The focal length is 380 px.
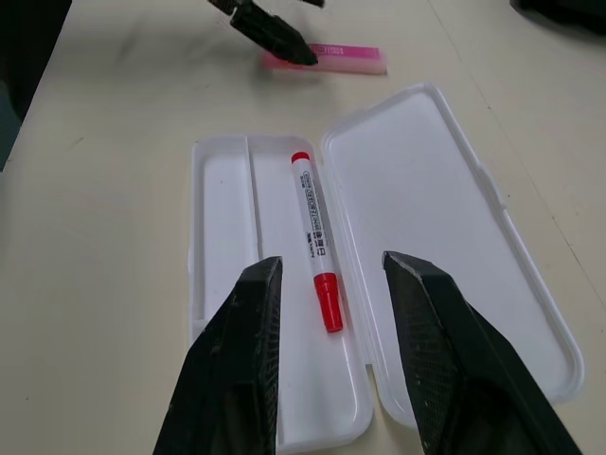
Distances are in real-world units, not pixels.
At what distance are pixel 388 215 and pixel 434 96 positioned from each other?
0.082m

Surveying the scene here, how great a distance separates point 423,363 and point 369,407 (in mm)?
130

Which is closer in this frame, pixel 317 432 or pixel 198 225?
pixel 317 432

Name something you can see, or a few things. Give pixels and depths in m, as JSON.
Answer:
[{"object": "marker", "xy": [312, 232], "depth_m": 0.234}]

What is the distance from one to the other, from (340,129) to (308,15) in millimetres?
178

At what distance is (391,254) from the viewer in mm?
100

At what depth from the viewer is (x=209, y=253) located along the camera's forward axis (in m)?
0.225

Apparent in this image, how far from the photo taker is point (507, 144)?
309 mm

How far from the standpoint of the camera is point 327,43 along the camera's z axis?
0.350 meters

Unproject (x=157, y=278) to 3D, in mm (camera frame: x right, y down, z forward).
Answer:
(-81, 29, 213)

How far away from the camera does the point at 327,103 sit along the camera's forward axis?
12.11 inches

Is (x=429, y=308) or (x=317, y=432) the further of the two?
(x=317, y=432)

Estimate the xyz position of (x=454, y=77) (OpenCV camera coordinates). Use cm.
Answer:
(14.7, -14.2, 35.0)

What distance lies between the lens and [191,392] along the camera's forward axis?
59mm

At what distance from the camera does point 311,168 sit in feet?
0.866

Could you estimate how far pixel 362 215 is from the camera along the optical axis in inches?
9.08

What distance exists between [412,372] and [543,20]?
505 millimetres

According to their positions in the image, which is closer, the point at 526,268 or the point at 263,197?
the point at 526,268
